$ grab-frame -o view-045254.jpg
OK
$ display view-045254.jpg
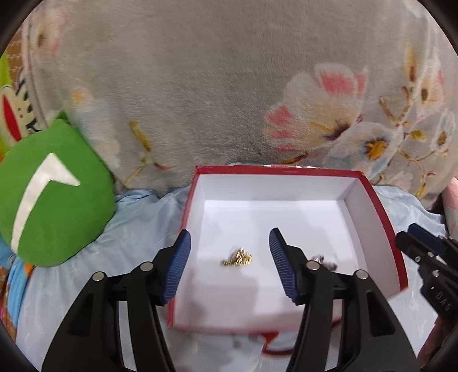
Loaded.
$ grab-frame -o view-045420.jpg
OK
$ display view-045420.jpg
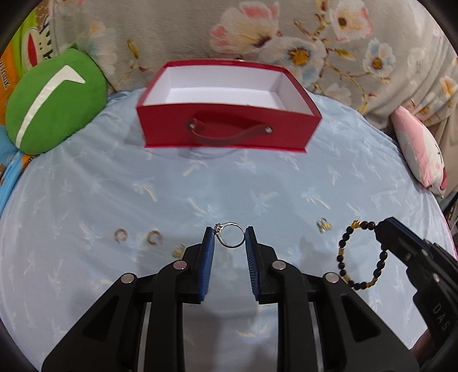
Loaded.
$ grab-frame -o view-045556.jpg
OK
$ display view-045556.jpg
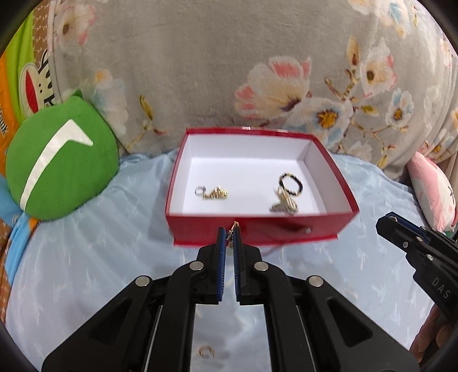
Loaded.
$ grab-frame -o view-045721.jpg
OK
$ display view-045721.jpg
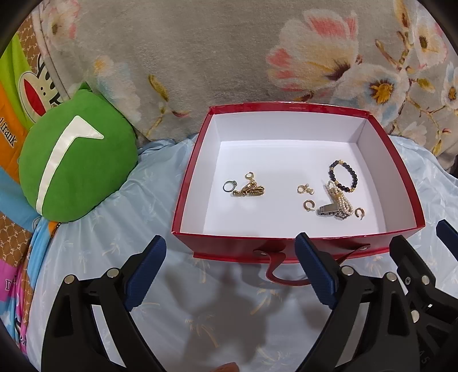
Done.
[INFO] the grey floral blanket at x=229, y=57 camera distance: 0.253 m
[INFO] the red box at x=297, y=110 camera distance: 0.289 m
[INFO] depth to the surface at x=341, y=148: 0.317 m
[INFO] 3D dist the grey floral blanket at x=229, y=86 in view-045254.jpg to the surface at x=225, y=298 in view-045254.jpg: 0.312 m
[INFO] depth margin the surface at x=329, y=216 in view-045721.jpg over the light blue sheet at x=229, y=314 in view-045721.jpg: 0.065 m
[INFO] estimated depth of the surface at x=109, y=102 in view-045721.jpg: 0.317 m
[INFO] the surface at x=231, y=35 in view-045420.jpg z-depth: 0.342 m
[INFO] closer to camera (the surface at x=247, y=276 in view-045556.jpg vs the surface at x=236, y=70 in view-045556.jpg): the surface at x=247, y=276 in view-045556.jpg
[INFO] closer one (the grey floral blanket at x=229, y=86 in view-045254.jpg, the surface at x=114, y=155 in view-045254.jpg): the grey floral blanket at x=229, y=86 in view-045254.jpg
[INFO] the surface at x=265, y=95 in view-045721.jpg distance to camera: 0.319 m
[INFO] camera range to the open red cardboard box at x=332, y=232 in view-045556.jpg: 0.294 m
